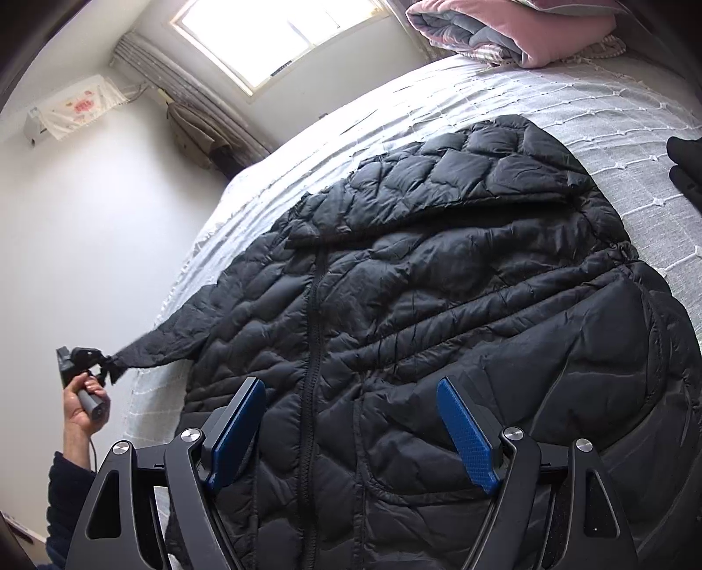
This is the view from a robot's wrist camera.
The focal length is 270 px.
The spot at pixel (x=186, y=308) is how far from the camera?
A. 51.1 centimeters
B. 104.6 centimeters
A
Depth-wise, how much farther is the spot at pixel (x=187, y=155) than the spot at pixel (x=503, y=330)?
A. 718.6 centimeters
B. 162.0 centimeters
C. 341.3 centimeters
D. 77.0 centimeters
B
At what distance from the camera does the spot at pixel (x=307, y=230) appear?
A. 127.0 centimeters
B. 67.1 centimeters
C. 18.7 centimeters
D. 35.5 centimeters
D
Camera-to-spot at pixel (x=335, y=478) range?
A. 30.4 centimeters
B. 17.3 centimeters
B
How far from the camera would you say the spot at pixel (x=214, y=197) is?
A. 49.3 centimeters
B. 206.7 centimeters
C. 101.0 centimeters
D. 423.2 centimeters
B
